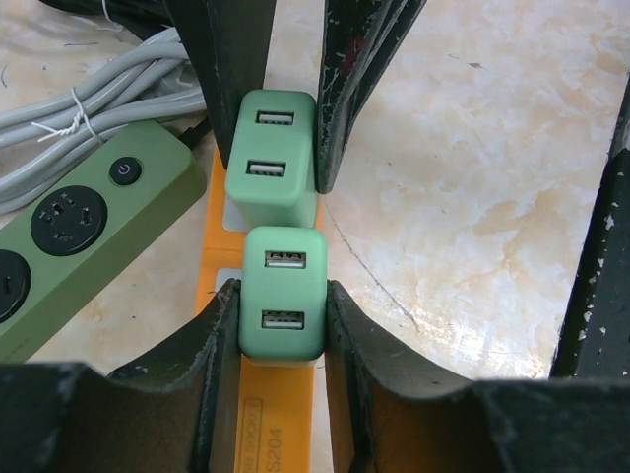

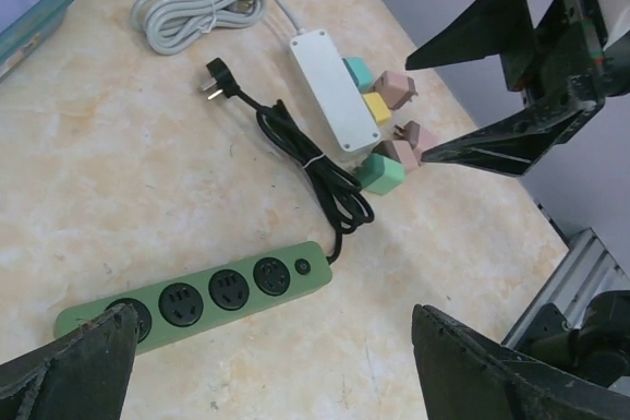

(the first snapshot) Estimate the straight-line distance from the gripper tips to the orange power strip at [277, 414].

Straight-line range from the fingertips to the orange power strip at [277, 414]: 1.7 inches.

